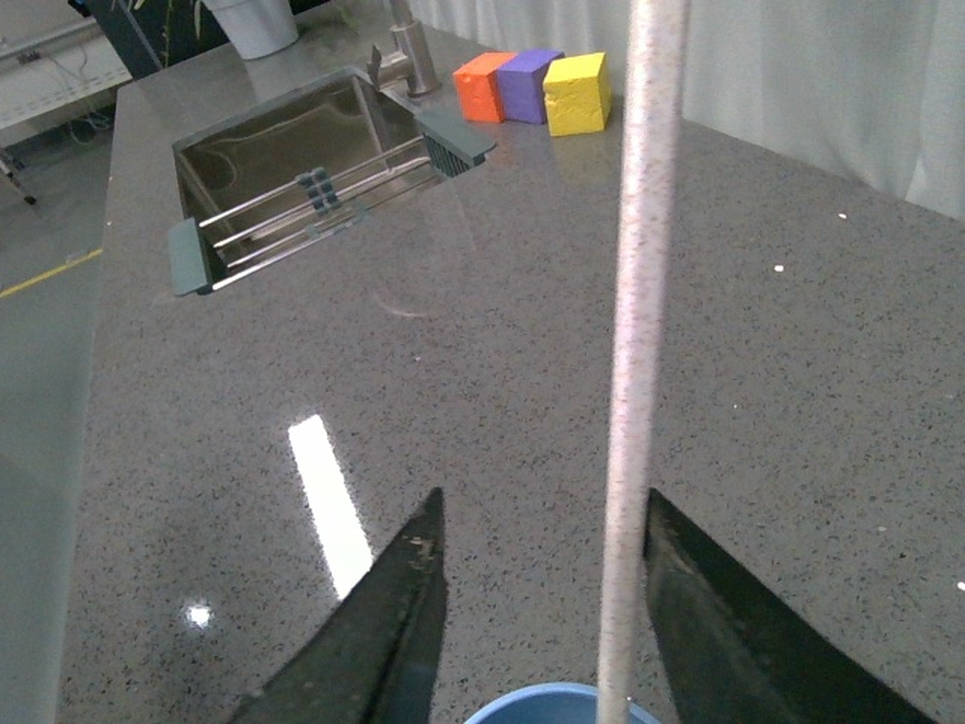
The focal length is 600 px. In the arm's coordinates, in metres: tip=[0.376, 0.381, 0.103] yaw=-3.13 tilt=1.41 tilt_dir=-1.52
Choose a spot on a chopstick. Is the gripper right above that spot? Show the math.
Chopstick: at (640, 319)
Going straight down, the gripper lands: below the image
Error right in the image: about 0.022 m
Error up in the image: about 0.002 m
Image right, in the arm's axes = (cos(yaw), sin(yaw)) = (cos(-3.13), sin(-3.13)) = (-1.000, -0.012)
Image up, in the arm's axes = (-sin(yaw), cos(yaw)) = (0.012, -1.000)
Move = error right * image right + error up * image up = 0.022 * (-1.000, -0.012) + 0.002 * (0.012, -1.000) = (-0.022, -0.002) m
New position = tip + move = (0.376, 0.381) + (-0.022, -0.002) = (0.354, 0.379) m
Distance to move = sqrt((-0.022)^2 + (-0.002)^2) = 0.022 m
Lined up (within 0.02 m)? 0.022 >= 0.02, so no
